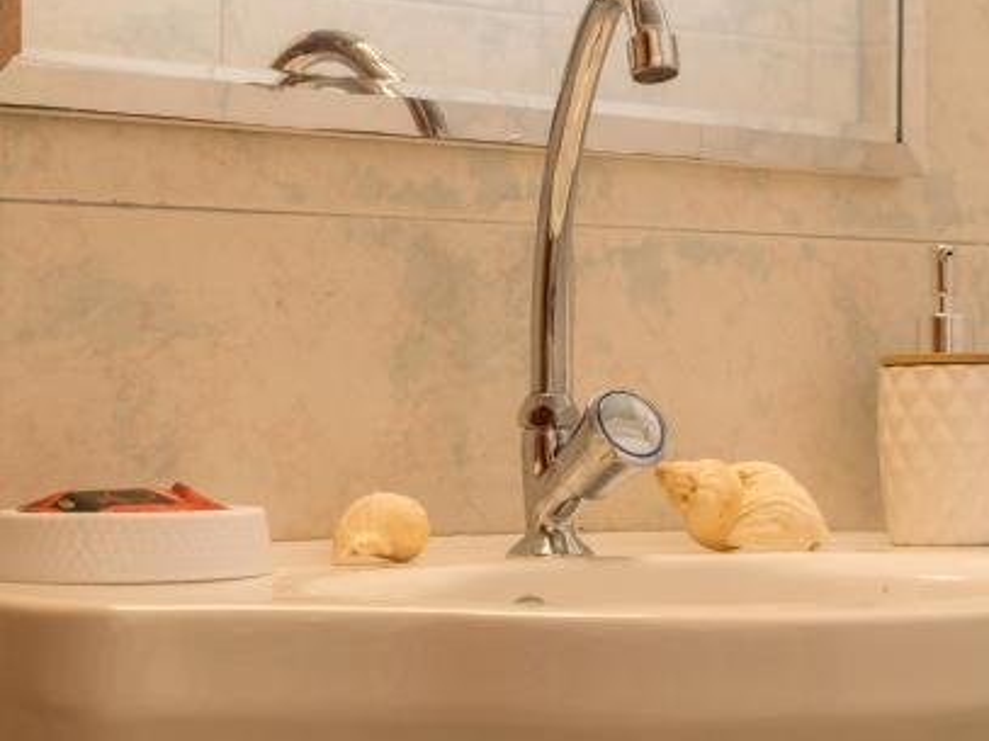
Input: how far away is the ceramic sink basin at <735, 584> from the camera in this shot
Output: 4.8 feet
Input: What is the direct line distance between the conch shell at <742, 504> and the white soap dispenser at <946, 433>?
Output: 0.5 feet
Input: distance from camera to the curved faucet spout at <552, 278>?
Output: 5.0 feet
